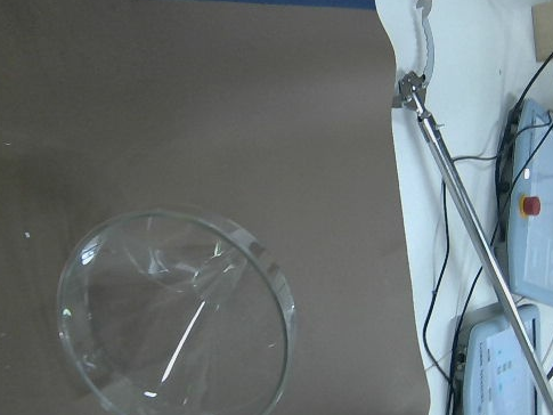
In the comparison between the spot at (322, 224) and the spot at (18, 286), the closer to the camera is the spot at (18, 286).
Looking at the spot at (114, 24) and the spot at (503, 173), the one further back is the spot at (503, 173).
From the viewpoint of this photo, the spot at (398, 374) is forty-five centimetres away.
